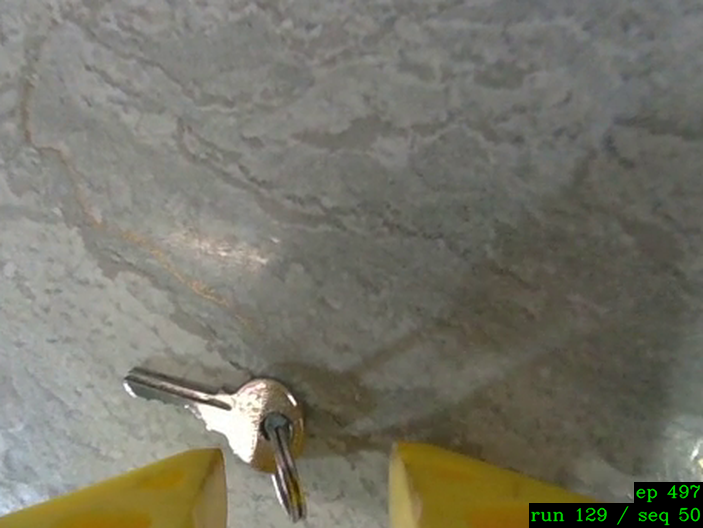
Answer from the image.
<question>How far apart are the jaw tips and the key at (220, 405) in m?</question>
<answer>0.02 meters</answer>
